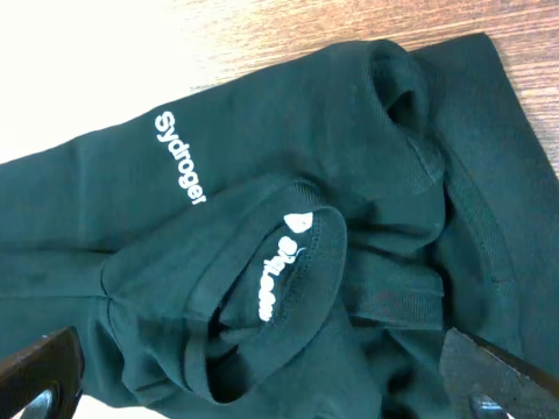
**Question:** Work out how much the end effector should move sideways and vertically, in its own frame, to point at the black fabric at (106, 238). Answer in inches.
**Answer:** Shift 4 inches to the left and 2 inches down.

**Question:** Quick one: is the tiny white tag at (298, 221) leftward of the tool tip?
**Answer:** no

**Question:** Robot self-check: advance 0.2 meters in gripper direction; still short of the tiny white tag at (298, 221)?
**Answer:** no

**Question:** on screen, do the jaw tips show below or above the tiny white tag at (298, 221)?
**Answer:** The jaw tips appear below the tiny white tag at (298, 221) in the photo.

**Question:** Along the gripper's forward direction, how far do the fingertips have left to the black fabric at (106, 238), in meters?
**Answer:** 0.14 meters more.

